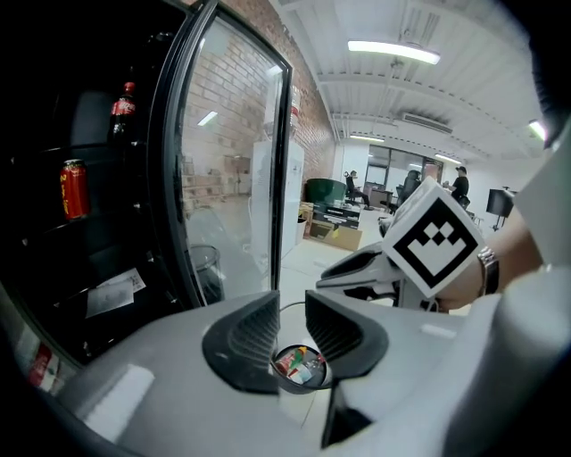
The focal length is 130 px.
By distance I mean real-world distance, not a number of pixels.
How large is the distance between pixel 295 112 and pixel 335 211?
0.900 m

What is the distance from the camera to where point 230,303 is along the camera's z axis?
7.9 centimetres

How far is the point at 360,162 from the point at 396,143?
4.979 ft

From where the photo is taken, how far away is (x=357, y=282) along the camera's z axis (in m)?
0.130

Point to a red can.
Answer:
(75, 189)

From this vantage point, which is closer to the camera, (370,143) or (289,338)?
(289,338)

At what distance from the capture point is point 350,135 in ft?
12.472

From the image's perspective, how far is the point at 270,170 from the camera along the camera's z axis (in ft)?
1.435

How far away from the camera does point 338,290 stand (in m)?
0.145

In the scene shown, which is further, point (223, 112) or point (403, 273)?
point (223, 112)

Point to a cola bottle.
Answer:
[124,107]

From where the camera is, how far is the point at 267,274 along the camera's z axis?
0.572 m

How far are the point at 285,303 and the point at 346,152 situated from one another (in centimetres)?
506.1

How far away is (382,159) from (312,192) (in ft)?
12.977

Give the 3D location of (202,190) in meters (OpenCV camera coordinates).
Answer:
(-0.185, -0.079, 0.259)

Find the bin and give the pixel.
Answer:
(299, 389)

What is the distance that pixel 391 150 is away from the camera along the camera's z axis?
12.251 ft

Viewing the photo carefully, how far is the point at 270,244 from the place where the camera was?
20.62 inches

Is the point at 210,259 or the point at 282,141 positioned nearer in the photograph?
the point at 210,259

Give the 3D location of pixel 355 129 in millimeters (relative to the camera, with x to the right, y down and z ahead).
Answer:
(2183, -3146, 3548)
